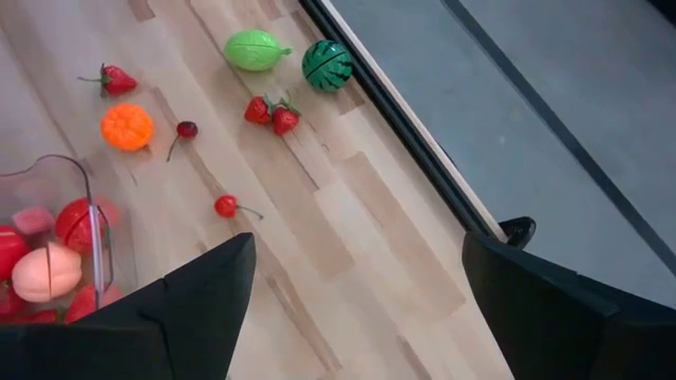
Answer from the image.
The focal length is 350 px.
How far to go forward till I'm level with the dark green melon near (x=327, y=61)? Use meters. 0.339 m
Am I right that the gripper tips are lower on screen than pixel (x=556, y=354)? Nope
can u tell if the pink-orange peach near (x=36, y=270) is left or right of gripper Left
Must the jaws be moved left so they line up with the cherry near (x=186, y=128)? Yep
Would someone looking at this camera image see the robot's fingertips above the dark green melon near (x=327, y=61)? Nope
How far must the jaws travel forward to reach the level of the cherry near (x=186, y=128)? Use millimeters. 304 mm
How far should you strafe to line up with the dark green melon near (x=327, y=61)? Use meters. 0.021 m to the left
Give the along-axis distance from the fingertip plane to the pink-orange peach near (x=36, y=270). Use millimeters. 169 mm
